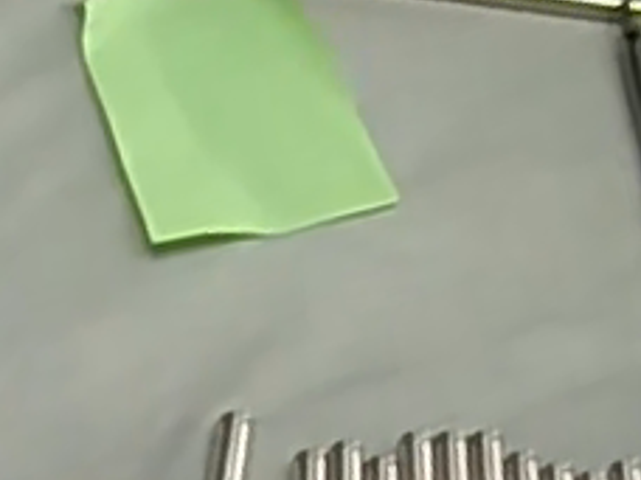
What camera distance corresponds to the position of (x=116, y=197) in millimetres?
410

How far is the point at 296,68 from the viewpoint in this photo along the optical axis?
44.1 centimetres

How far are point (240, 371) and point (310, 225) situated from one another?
0.155ft

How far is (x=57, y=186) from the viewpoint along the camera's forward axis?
1.356 feet

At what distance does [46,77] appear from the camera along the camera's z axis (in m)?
0.436

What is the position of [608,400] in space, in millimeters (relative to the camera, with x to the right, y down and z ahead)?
(68, 38, 387)

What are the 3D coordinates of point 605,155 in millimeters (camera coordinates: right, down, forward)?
(76, -23, 432)

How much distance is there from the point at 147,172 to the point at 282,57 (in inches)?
2.20

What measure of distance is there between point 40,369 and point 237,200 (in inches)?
2.59

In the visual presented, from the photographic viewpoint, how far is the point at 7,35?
17.52 inches

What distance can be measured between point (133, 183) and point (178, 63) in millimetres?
45

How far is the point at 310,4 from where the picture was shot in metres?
0.456

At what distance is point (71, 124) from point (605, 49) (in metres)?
0.149

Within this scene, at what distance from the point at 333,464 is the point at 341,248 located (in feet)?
0.206

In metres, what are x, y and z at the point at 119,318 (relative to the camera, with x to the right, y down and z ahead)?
(-0.047, 0.018, 0.390)

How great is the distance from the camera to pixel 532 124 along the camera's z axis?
43.8 centimetres

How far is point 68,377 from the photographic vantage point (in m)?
0.380

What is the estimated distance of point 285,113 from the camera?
0.431 metres
